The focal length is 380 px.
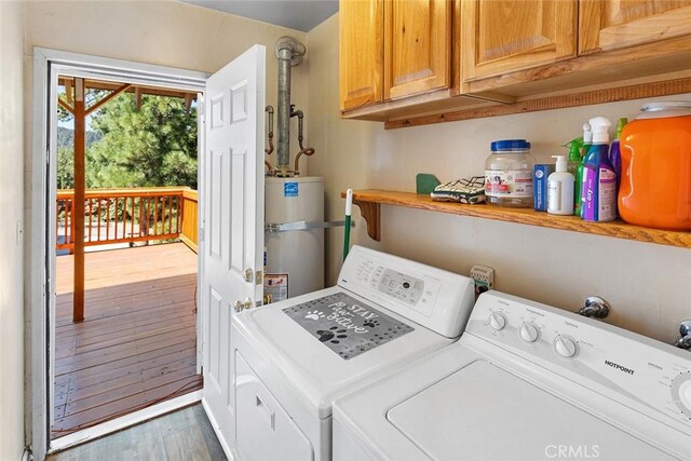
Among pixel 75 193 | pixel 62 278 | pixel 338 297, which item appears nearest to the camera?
pixel 338 297

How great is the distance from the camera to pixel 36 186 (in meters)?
1.79

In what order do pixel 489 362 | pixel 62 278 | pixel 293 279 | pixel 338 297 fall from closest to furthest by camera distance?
pixel 489 362 < pixel 338 297 < pixel 293 279 < pixel 62 278

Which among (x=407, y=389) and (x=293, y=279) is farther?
(x=293, y=279)

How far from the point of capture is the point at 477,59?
107 centimetres

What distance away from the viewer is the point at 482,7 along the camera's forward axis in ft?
3.44

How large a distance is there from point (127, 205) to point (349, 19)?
6203 millimetres

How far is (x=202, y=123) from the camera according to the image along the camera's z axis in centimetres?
234

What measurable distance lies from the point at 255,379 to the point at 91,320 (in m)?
3.07

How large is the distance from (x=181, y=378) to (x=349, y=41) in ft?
7.72

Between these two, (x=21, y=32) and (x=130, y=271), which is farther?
(x=130, y=271)

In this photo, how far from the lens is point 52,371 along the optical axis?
6.43ft

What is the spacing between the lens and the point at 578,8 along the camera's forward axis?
2.81 ft

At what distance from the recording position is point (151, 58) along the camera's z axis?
2000 millimetres

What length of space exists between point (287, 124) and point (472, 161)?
1.18 metres

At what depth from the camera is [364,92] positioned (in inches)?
59.3

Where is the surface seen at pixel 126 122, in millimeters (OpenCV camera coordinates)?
(-4418, -2181, 7746)

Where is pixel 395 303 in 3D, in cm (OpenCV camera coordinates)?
(19, 27, 143)

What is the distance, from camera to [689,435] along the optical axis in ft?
2.54

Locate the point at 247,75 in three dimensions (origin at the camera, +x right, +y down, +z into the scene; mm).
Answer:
(-416, -662, 1633)

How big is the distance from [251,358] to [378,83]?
1.08 metres

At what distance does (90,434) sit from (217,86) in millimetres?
1956

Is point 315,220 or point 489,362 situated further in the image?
point 315,220
